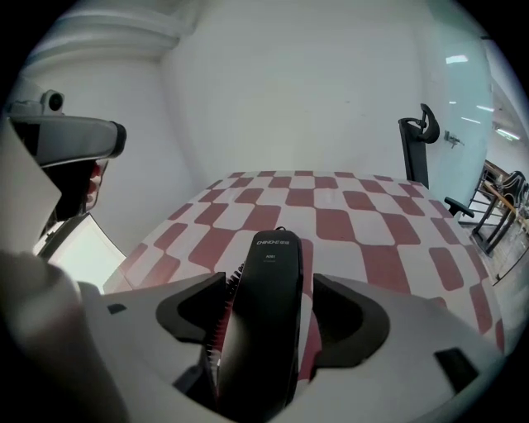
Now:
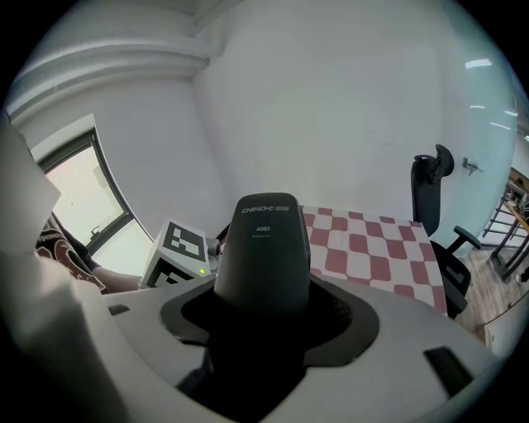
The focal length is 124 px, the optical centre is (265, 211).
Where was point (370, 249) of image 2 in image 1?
[377, 206]
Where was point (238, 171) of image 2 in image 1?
[203, 154]
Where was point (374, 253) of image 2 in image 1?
[383, 210]
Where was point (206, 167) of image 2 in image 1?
[167, 152]
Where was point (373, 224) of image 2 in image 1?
[369, 181]
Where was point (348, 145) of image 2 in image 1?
[324, 116]
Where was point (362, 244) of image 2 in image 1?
[364, 201]
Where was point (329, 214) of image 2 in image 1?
[309, 175]
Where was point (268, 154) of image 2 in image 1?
[235, 130]
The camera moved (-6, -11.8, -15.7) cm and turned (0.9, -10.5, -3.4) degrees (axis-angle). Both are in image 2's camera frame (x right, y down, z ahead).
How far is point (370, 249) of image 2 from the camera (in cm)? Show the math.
Same point in image 1: (377, 206)
Lens distortion: too large to triangulate
Depth ≈ 33.0 cm
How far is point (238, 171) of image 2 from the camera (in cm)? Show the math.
Same point in image 1: (203, 154)
Lens distortion: too large to triangulate
Depth ≈ 136.1 cm
